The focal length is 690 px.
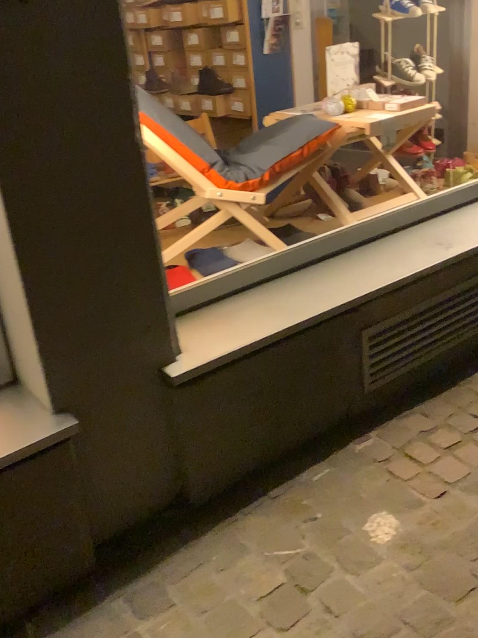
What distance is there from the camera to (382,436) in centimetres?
215

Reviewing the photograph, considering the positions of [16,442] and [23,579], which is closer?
[16,442]

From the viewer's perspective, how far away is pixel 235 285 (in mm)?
2110

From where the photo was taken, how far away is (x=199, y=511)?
1.92m

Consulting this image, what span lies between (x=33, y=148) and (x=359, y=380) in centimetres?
127

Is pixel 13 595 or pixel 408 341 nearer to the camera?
pixel 13 595

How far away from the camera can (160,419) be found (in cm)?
185

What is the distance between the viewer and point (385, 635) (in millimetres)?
1545

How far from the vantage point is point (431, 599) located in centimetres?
162

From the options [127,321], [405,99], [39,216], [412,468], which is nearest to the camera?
[39,216]

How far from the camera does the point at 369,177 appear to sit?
3.25 m

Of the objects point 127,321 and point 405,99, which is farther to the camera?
point 405,99

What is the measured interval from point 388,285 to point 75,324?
3.33 feet

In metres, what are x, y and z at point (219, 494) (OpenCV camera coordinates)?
(-0.06, 0.49, 1.97)

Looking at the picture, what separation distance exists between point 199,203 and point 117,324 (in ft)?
2.53

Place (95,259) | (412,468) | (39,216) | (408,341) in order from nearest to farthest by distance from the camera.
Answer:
(39,216)
(95,259)
(412,468)
(408,341)

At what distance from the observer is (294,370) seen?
6.64 feet

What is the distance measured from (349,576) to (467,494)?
1.40ft

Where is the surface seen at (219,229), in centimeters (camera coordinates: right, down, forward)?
(-7, -31, 242)

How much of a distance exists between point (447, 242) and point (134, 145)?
1.27m

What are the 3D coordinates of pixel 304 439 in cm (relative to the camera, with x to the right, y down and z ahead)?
(20, 36, 213)

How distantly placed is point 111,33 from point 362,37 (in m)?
2.47

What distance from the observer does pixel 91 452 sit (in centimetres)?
175
